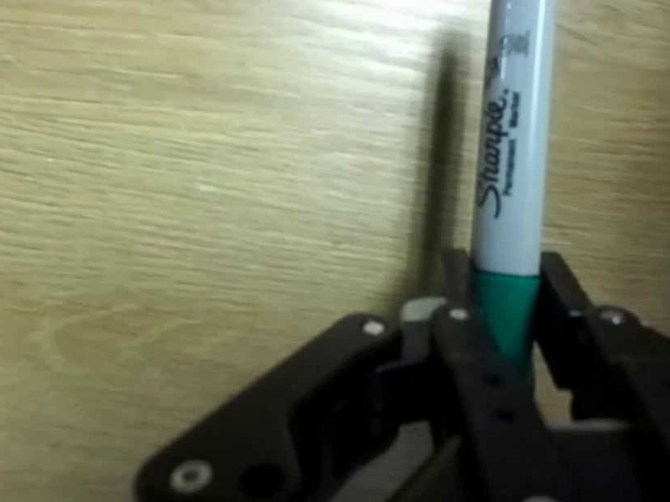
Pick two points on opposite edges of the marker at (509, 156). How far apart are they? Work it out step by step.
Physical span ≈ 1.7 cm
Edge pixels: (479, 154), (546, 159)
Span in pixels = √((546 - 479)² + (159 - 154)²) = 67 px
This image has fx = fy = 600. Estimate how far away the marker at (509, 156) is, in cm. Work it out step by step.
Distance from the camera = focal length × physical span / span in pixels = 600 × 1.7 / 67 = 15.2 cm
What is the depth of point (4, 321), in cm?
20.4
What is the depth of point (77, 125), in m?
0.196
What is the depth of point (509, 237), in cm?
15.2
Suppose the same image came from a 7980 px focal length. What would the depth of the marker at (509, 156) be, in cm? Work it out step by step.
Distance from the camera = focal length × physical span / span in pixels = 7980 × 1.7 / 67 = 202.5 cm
